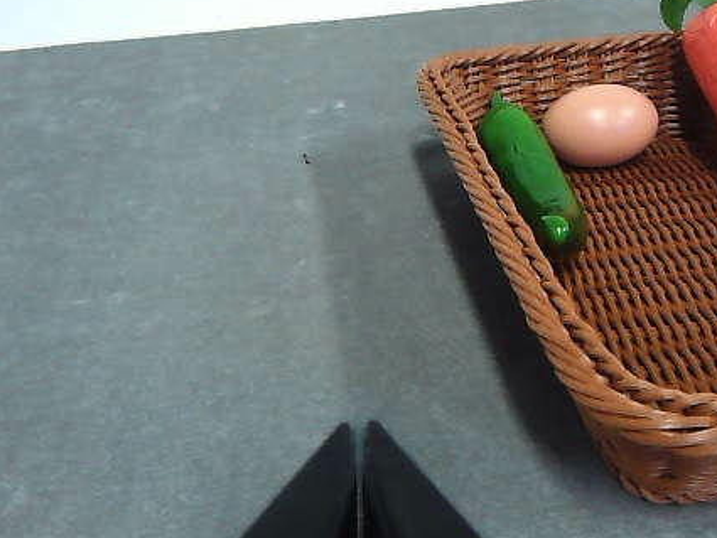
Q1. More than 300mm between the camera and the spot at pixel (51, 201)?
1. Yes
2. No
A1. 1.

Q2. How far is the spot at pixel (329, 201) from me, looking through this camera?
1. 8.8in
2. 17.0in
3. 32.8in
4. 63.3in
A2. 2.

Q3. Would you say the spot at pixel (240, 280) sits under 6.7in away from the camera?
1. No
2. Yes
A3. 1.

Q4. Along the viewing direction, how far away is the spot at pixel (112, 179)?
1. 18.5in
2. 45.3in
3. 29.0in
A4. 1.

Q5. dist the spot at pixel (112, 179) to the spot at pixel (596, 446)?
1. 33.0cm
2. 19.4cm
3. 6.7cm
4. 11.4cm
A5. 1.

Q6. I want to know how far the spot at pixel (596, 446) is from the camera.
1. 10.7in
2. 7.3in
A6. 1.

